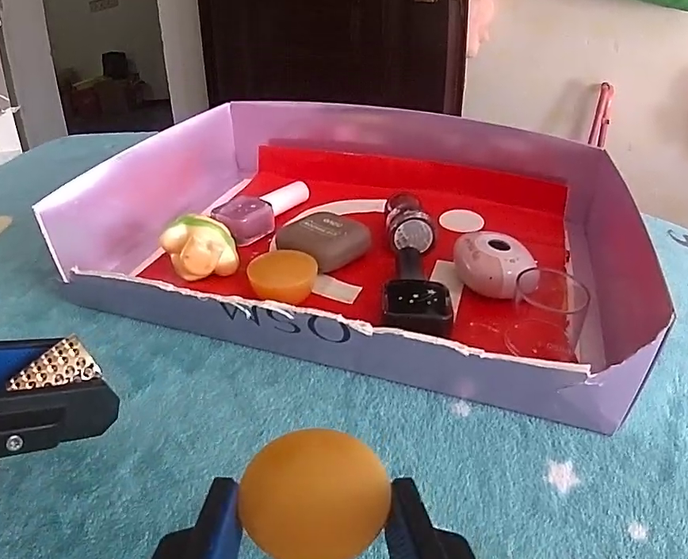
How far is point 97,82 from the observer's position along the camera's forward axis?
3.630 metres

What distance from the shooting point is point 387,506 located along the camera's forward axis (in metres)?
0.099

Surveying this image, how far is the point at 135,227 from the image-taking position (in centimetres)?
31.3

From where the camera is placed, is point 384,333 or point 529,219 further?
point 529,219

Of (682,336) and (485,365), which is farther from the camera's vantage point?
(682,336)

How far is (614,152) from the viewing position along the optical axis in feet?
3.633

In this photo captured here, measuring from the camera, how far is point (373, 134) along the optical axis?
0.371 metres

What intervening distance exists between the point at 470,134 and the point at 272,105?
161 mm

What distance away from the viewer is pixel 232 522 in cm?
9.2

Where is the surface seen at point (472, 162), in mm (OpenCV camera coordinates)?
(97, -91, 355)

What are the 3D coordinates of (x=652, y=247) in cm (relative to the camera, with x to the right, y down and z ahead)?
(13.8, -2.0, 18.8)

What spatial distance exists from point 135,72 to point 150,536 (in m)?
4.402

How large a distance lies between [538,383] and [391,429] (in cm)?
6.3

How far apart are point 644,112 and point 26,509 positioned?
4.444ft

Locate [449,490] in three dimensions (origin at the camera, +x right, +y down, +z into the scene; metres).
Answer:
(0.041, 0.077, 0.166)

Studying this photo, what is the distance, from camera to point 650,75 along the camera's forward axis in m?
0.964

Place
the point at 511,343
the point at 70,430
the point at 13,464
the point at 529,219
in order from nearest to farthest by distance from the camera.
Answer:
the point at 70,430
the point at 13,464
the point at 511,343
the point at 529,219

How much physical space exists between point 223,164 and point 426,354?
11.55 inches

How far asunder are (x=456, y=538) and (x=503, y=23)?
126.6 centimetres

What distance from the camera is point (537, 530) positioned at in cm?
15.0

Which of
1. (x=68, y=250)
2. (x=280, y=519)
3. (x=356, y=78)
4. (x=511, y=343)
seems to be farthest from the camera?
(x=356, y=78)

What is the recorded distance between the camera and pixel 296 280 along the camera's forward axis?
0.247 m

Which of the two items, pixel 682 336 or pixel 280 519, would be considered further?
pixel 682 336
